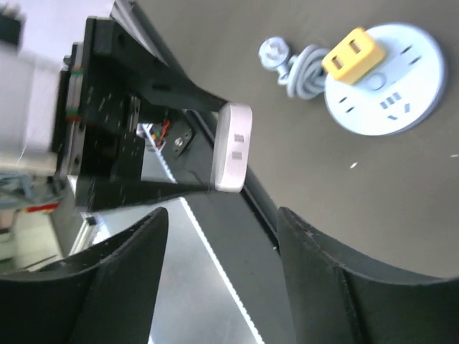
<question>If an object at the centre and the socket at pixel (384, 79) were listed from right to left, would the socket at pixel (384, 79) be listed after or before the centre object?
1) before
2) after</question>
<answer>1)</answer>
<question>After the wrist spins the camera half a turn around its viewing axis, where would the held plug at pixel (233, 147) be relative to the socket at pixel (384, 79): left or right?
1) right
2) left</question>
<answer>1)</answer>
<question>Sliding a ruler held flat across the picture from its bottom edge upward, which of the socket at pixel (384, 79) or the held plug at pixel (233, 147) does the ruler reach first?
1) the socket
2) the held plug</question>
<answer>2)</answer>
